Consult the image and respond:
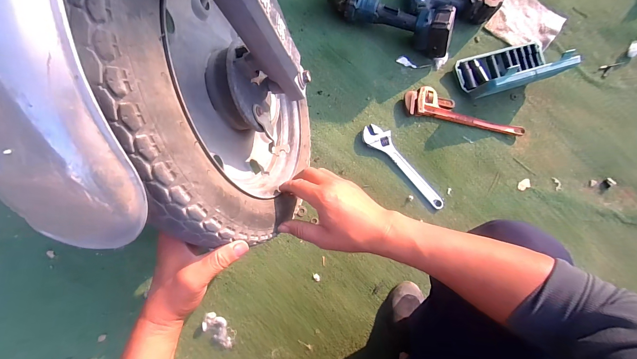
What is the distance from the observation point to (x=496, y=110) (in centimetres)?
80.9

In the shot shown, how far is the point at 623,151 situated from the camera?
2.684ft

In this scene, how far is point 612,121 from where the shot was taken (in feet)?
2.700

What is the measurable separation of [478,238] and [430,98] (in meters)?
0.539

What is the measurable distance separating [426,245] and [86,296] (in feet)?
2.441

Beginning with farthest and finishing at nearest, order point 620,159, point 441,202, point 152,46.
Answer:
point 620,159 → point 441,202 → point 152,46

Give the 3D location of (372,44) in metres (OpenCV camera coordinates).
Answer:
(0.157, -0.392, 0.806)

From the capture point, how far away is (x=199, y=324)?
637 mm

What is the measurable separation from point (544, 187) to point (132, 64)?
99.6 centimetres

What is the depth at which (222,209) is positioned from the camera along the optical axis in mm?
284

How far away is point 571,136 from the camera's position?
0.840 metres

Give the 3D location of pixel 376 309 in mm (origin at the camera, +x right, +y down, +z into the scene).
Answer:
(143, 316, 677)

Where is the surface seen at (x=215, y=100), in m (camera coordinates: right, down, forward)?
(-0.134, -0.102, 0.360)

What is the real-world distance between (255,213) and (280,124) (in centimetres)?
24.5

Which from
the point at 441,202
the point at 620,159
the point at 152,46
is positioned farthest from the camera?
the point at 620,159

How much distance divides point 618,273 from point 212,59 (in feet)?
3.872

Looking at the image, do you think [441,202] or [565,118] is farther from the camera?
[565,118]

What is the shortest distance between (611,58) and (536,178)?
51.6 cm

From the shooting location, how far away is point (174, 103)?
0.775 ft

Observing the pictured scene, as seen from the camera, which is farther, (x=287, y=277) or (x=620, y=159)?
(x=620, y=159)

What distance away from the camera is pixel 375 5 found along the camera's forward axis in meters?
0.744

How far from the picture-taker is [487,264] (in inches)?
11.96

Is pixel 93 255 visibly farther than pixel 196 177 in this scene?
Yes
